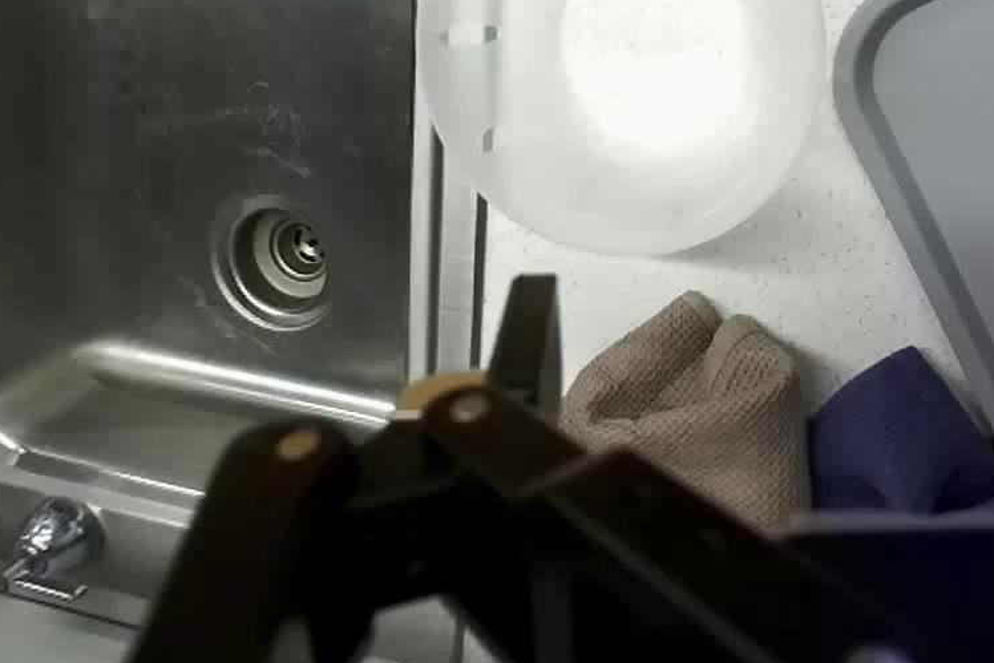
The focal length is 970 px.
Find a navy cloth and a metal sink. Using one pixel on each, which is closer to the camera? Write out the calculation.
Navy cloth: at (902, 444), depth ≈ 51.5 cm
Metal sink: at (110, 36), depth ≈ 76.1 cm
Comparison: 51.5 < 76.1
Answer: navy cloth
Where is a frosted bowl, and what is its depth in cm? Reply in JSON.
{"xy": [622, 49], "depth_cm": 54.7}
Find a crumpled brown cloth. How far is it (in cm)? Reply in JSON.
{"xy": [710, 396], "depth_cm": 54.1}
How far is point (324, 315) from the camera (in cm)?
79.7
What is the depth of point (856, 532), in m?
0.094
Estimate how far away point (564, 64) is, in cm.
55.6
